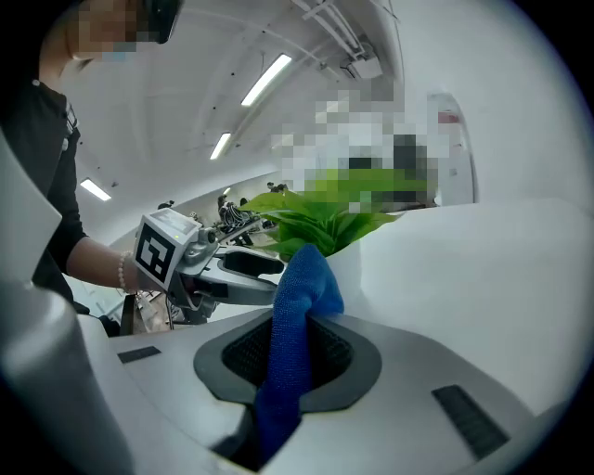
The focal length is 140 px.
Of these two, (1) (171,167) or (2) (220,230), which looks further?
(1) (171,167)

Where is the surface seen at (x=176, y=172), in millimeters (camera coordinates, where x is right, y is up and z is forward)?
(-4043, 2257, 3729)

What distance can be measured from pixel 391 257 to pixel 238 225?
84.72 inches

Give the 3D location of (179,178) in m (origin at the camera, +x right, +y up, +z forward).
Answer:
(-3.981, 2.051, 3.855)

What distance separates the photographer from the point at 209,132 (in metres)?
3.108

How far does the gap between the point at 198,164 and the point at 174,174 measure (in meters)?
0.894

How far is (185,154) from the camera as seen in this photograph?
3.452m

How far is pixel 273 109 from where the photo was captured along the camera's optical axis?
3173mm

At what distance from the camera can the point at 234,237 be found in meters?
1.949

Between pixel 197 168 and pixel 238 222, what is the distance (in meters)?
4.034

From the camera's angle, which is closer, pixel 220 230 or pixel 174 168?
pixel 220 230

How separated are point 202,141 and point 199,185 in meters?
1.578

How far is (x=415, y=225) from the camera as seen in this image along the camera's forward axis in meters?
0.282

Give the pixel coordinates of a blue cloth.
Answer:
(295, 316)

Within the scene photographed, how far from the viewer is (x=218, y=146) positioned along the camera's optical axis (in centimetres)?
296.9

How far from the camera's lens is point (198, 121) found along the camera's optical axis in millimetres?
2525

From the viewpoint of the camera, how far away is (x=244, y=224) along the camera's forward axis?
2065 mm
